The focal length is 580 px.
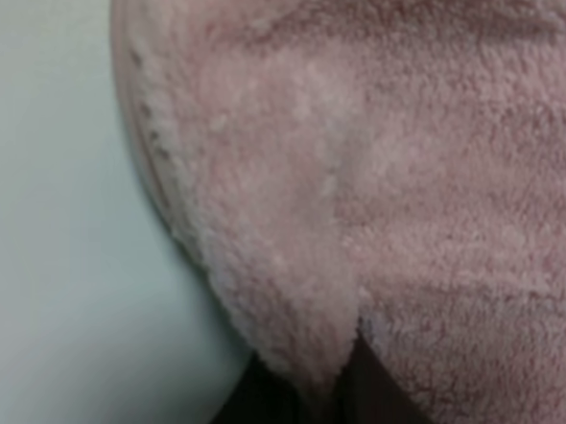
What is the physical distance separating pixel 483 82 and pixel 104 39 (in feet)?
0.216

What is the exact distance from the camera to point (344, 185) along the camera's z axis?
0.343ft

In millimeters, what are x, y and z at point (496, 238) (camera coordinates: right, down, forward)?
(40, 5, 109)

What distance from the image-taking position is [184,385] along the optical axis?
115 mm

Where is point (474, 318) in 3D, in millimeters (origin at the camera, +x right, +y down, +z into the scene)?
(35, 19, 108)

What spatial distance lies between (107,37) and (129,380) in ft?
0.208

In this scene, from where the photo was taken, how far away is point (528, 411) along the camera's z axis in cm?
11.0

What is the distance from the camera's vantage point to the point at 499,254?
0.109m

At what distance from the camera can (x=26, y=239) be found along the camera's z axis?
105 millimetres

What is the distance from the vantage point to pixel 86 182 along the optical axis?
0.340ft

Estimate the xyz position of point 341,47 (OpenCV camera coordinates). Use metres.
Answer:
(0.010, -0.028, 0.101)

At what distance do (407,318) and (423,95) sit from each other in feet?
0.132

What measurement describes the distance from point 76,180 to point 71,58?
0.068 ft

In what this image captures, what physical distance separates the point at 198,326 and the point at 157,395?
16mm

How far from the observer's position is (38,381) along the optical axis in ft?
0.369

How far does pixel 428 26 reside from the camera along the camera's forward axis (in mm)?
101

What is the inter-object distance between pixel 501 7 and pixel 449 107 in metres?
0.018

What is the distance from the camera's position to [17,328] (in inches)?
4.29
